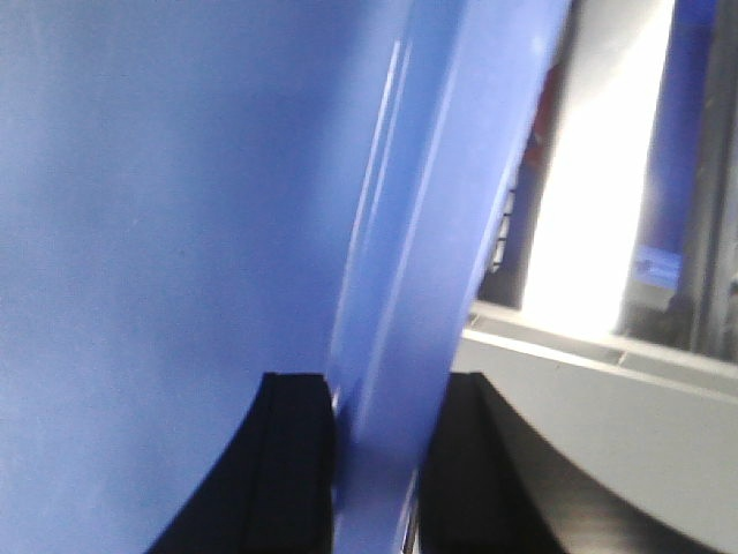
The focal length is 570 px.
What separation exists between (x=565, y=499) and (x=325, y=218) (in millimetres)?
126

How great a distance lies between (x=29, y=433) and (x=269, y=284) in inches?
3.43

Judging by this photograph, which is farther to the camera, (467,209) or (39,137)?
(39,137)

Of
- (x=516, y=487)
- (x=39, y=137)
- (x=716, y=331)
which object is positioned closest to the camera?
(x=516, y=487)

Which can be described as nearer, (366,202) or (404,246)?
(404,246)

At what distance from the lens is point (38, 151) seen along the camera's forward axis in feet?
0.569

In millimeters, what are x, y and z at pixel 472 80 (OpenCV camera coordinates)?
(14, -23, 75)

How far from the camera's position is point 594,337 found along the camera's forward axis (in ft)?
0.708

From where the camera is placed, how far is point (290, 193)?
0.181m

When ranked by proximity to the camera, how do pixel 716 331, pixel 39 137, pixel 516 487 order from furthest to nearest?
1. pixel 716 331
2. pixel 39 137
3. pixel 516 487

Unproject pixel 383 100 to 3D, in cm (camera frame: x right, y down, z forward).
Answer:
(0.5, -5.0, 18.1)

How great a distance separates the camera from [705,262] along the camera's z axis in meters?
0.236

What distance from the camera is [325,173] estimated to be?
0.183 m

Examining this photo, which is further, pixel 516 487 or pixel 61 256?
pixel 61 256

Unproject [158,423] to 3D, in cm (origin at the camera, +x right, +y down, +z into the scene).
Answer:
(-6.6, 5.2, 18.2)

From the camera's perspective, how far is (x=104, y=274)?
0.577 feet

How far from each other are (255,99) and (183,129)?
0.024 metres

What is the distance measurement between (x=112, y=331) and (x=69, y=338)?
1.3 cm

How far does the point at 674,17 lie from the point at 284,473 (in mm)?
231

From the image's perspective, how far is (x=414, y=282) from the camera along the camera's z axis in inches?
3.28

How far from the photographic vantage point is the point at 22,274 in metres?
0.176

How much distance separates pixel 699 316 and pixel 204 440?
0.648ft

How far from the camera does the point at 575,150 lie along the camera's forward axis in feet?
0.706
